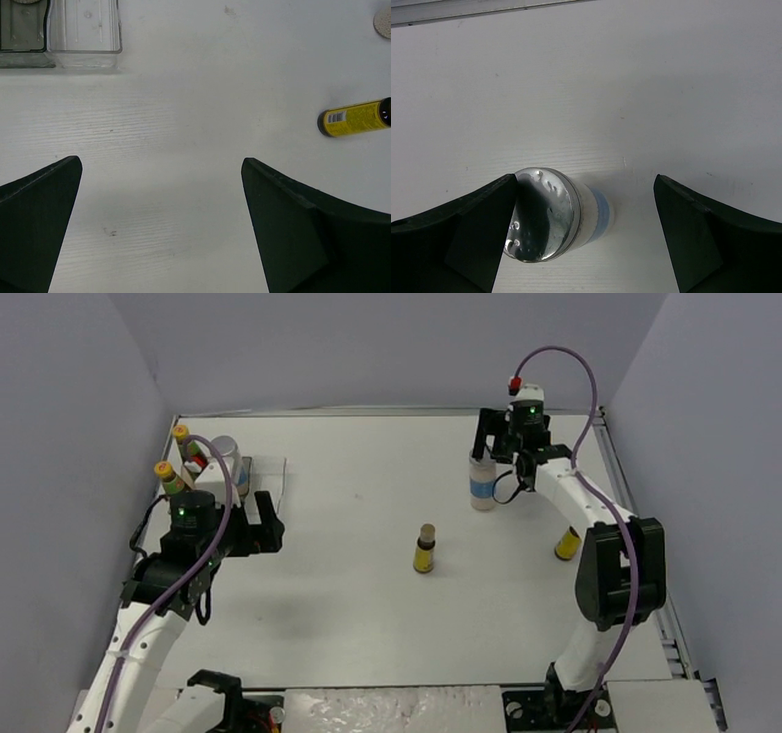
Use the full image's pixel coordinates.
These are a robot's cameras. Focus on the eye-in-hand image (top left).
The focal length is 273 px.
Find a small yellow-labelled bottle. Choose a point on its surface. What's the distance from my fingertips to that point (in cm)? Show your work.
Where the fingertips would meet: at (161, 161), depth ~ 14.9 cm
Small yellow-labelled bottle: at (351, 116), depth ~ 35.3 cm
Forward = object depth - fingertip depth = 35.3 - 14.9 = 20.4 cm
Right of the fingertips ~ 24.2 cm
Down from the fingertips ~ -3.5 cm
Straight-line distance = sqrt(forward**2 + right**2 + down**2) = sqrt(20.4**2 + 24.2**2 + (-3.5)**2) = 31.8 cm
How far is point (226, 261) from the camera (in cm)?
36.0
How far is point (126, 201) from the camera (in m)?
0.345
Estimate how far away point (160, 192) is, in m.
0.354
